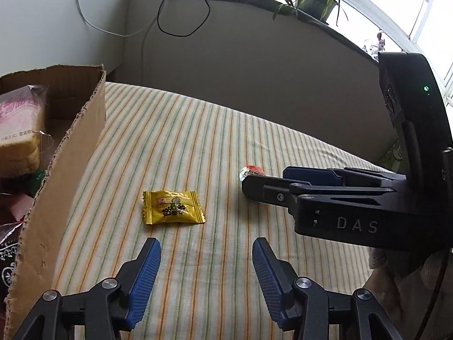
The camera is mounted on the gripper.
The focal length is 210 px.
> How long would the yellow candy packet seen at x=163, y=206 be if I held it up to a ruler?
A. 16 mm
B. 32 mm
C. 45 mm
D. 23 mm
C. 45 mm
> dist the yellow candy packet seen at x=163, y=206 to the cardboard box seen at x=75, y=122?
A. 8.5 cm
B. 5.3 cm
A. 8.5 cm
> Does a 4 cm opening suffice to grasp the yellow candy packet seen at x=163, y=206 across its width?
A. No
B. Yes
B. Yes
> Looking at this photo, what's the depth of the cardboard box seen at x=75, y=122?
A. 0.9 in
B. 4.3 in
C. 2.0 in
B. 4.3 in
